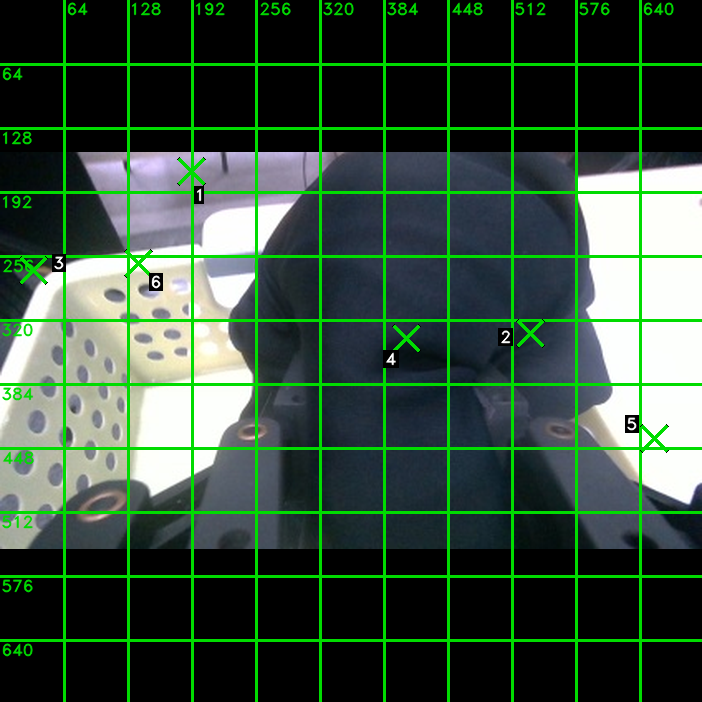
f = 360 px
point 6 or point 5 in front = Point 6.
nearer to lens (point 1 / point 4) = Point 4.
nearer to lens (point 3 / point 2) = Point 2.
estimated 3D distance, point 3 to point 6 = 120.2cm.
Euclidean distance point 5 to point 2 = 19.0cm.
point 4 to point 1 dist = 174.2cm.
